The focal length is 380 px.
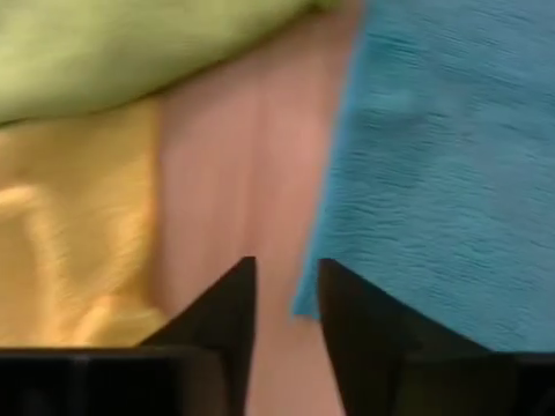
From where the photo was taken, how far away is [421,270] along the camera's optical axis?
0.192 m

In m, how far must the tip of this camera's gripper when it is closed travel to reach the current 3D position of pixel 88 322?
0.085

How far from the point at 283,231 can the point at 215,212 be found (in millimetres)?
34

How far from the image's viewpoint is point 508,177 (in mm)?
207

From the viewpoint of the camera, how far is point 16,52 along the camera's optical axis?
0.156 m

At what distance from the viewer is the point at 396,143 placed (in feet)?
0.660

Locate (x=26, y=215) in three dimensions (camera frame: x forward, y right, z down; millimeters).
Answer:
(144, -101, 3)

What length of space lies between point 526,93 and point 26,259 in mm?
265

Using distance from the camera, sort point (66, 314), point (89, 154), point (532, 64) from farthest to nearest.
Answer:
1. point (532, 64)
2. point (89, 154)
3. point (66, 314)

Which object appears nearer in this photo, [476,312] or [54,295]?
[54,295]

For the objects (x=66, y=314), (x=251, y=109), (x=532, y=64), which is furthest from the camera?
(x=532, y=64)

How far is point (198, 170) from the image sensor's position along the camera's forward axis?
0.180 m

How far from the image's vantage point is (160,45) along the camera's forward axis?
0.167 metres

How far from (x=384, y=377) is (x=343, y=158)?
5.65 inches

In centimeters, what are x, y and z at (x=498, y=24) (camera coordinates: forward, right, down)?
(21.4, 12.3, -10.2)

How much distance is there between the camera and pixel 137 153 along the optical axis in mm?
175

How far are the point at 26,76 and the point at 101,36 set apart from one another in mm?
35

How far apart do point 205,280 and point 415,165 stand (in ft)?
0.406

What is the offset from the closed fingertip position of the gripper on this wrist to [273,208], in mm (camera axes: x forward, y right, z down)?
(75, -7, -20)

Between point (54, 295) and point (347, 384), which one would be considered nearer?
point (347, 384)

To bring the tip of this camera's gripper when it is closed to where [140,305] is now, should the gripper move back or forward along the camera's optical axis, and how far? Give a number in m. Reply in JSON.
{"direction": "forward", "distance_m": 0.047}

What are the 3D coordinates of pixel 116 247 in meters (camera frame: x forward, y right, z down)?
(0.163, -0.072, 0.018)

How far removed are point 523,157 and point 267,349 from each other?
0.559 ft

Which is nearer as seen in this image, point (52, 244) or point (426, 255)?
point (52, 244)

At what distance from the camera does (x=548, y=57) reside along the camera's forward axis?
216 millimetres

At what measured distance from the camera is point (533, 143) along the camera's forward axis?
21.0cm

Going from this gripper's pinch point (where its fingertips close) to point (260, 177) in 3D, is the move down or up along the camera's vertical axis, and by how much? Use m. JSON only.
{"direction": "up", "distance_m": 0.035}
